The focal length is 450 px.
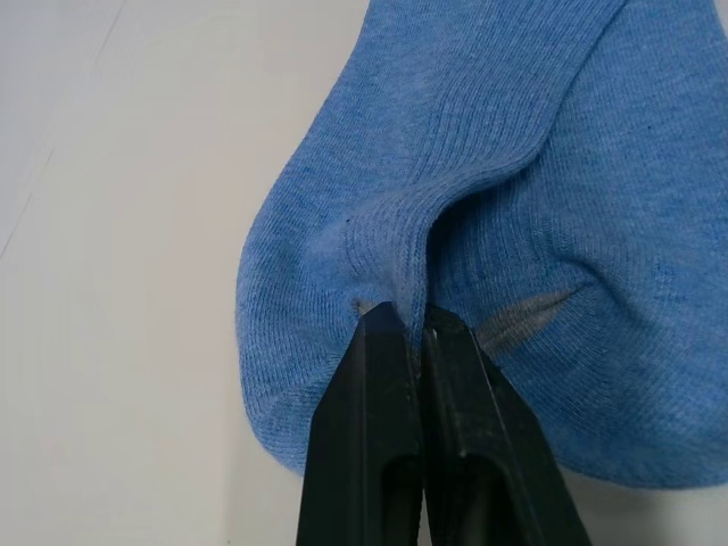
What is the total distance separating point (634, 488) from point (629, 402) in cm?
1.7

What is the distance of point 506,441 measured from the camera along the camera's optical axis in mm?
59

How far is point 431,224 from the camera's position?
0.092 m

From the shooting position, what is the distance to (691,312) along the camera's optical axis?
0.079 metres

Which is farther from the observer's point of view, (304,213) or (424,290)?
(304,213)

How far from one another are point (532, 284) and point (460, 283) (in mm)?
15

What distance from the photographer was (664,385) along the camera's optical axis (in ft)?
0.253

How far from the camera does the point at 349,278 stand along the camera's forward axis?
0.106 metres

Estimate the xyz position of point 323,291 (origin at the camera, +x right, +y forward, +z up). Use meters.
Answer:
(-0.010, 0.112, -0.005)

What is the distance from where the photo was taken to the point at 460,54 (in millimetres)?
122

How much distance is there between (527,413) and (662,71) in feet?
0.307

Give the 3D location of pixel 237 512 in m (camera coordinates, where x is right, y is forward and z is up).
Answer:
(-0.034, 0.121, -0.065)

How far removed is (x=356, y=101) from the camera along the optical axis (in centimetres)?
13.6

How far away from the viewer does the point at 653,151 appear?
9.7 cm

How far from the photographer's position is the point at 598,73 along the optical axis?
0.109 metres

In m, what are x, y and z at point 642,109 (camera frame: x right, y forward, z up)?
(0.065, 0.103, 0.038)

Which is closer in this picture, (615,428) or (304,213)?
(615,428)

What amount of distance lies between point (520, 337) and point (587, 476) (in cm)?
2.9

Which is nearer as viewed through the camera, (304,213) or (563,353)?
(563,353)

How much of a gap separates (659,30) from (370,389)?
0.117 m
